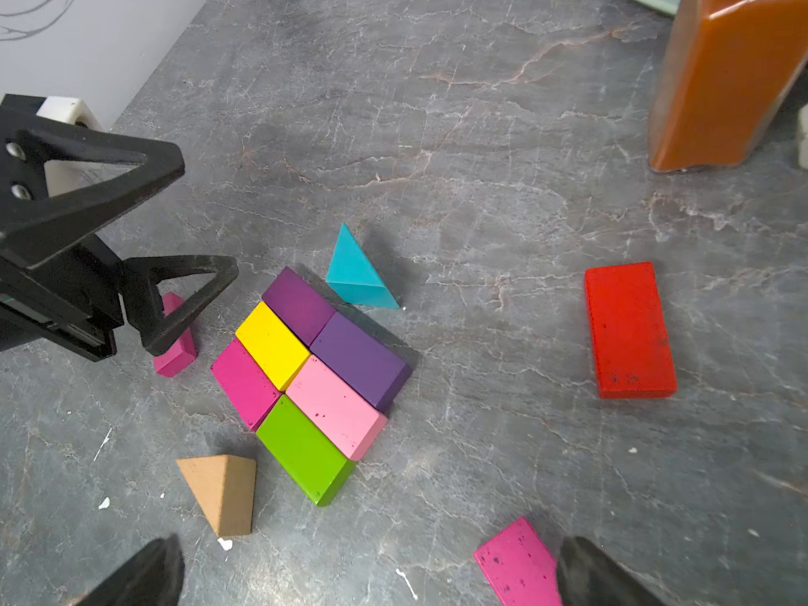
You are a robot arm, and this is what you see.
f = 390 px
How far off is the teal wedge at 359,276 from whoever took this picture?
approximately 23.5 centimeters
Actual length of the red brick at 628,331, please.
approximately 6.2 centimeters
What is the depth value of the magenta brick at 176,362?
approximately 29.8 centimeters
